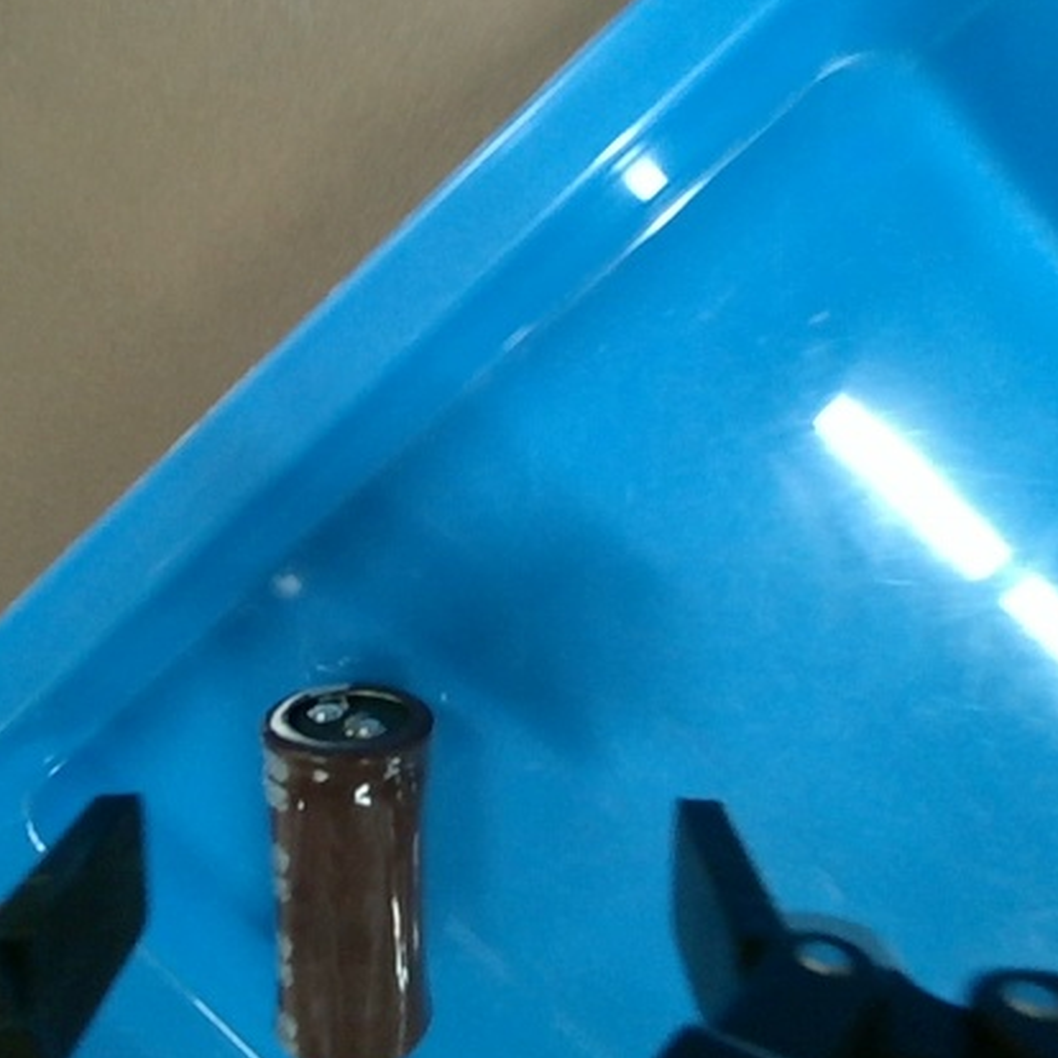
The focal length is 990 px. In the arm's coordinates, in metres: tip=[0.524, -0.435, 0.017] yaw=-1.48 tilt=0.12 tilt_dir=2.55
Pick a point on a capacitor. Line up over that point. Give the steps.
Capacitor: at (351, 872)
Where the gripper would land: (408, 860)
Gap right in the picture ≈ -0.008 m
Gap up in the picture ≈ 0.000 m
Picture right, in the arm's axes = (cos(yaw), sin(yaw)) = (cos(-1.48), sin(-1.48)) = (0.091, -0.996)
Picture up, in the arm's axes = (-sin(yaw), cos(yaw)) = (0.996, 0.091)
Move = gap right · picture right + gap up · picture up = -0.008 · (0.091, -0.996) + 0.000 · (0.996, 0.091) = (-0.001, 0.008) m
Target = tip + move = (0.524, -0.435) + (-0.001, 0.008) = (0.523, -0.427) m
Distance to move = √((-0.001)² + 0.008²) = 0.008 m
Lined up before the move (within 0.02 m)? 0.008 < 0.02, so yes
